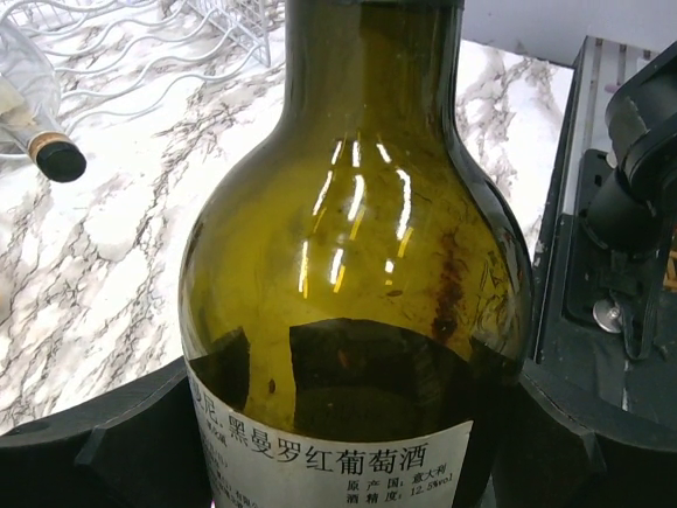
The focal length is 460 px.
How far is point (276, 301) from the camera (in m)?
0.071
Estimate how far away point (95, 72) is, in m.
0.461
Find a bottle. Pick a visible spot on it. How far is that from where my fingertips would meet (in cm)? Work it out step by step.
Where the fingertips would meet: pixel (356, 344), depth ~ 14.9 cm
Bottle: pixel (356, 292), depth ~ 6.9 cm
Ahead = object depth - fingertip depth = 6.9 - 14.9 = -8.0 cm
Right of the fingertips ~ 0.4 cm
Down from the fingertips ~ -1.8 cm
Straight-line distance = sqrt(ahead**2 + right**2 + down**2) = sqrt((-8.0)**2 + 0.4**2 + (-1.8)**2) = 8.2 cm
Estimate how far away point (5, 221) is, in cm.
36.2
